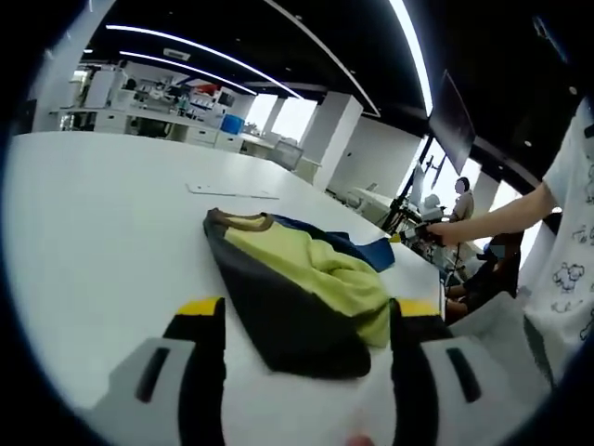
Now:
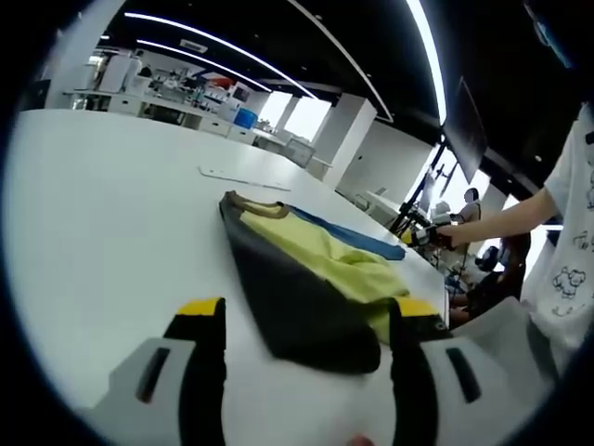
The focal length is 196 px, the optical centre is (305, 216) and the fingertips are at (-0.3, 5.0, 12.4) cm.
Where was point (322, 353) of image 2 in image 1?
[313, 362]
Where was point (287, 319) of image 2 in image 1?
[276, 331]
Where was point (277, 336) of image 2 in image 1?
[269, 347]
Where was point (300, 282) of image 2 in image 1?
[289, 295]
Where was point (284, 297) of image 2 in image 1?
[271, 312]
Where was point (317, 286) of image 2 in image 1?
[305, 299]
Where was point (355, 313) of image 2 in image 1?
[343, 324]
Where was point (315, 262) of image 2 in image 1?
[300, 275]
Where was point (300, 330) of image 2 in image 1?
[289, 341]
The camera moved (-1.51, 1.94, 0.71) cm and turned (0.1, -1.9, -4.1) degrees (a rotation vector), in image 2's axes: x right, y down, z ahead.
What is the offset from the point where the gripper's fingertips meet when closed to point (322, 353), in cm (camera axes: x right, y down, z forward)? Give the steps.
Same point in image 1: (313, 362)
Lens distortion: too large to triangulate
Estimated depth ≈ 14.8 cm
Right of the camera ≈ 1.6 cm
Down from the camera ≈ 12.7 cm
From the fingertips = (right, down, depth) - fingertips = (1.6, 12.7, 14.8) - (-0.3, 5.0, 12.4) = (1.9, 7.7, 2.4) cm
Between the fingers? no
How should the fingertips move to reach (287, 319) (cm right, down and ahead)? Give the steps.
Same point in image 1: (276, 331)
Lens distortion: too large to triangulate
Estimated depth ≈ 16.6 cm
Right of the camera ≈ -1.8 cm
Down from the camera ≈ 9.7 cm
From the fingertips = (right, down, depth) - fingertips = (-1.8, 9.7, 16.6) - (-0.3, 5.0, 12.4) = (-1.5, 4.7, 4.2) cm
Between the fingers? no
